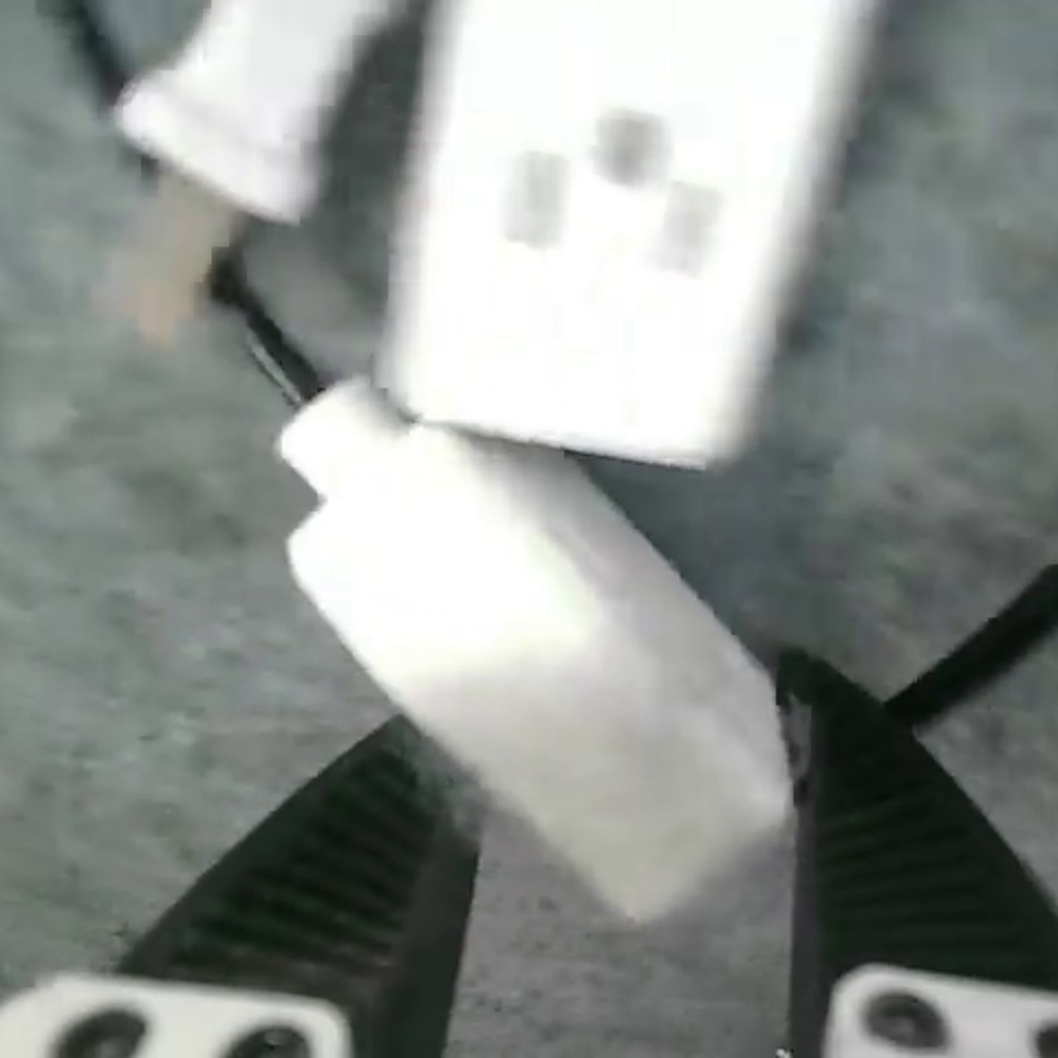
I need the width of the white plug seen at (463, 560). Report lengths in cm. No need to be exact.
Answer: about 3 cm
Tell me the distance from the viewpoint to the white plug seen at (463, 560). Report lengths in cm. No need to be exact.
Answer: about 9 cm
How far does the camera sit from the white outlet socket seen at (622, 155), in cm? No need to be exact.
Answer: about 8 cm
